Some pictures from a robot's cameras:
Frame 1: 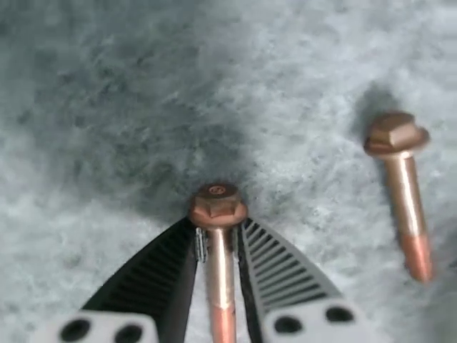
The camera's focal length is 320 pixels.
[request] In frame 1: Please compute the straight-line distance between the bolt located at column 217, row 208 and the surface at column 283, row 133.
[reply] Roughly 0.042 metres.
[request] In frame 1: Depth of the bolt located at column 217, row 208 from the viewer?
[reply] 0.109 metres, roughly.
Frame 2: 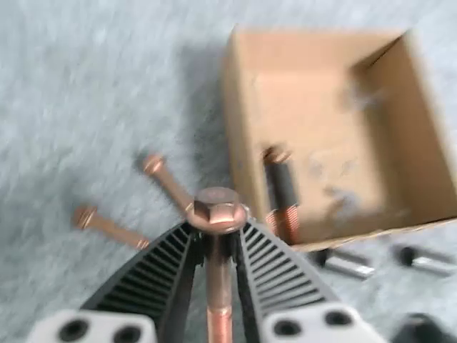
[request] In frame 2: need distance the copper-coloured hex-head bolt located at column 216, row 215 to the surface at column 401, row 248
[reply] Approximately 0.225 metres.
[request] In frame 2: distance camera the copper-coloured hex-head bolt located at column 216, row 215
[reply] About 0.108 metres from the camera.
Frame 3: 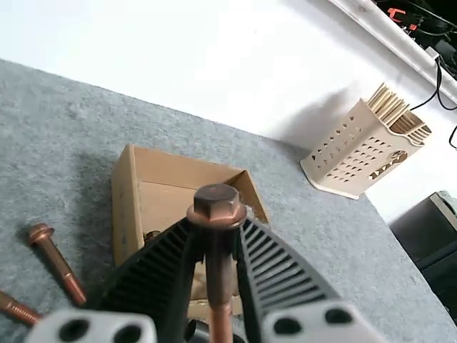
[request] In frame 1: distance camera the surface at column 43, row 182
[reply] Roughly 0.119 metres.
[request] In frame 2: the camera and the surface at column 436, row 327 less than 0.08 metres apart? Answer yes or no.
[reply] No
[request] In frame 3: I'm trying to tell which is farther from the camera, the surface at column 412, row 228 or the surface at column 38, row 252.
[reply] It would be the surface at column 412, row 228.
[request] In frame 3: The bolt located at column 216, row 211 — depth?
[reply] Somewhere near 0.110 metres.
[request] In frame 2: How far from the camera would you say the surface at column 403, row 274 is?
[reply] Maybe 0.262 metres.
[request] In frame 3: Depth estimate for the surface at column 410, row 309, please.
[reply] The surface at column 410, row 309 sits about 0.512 metres away.
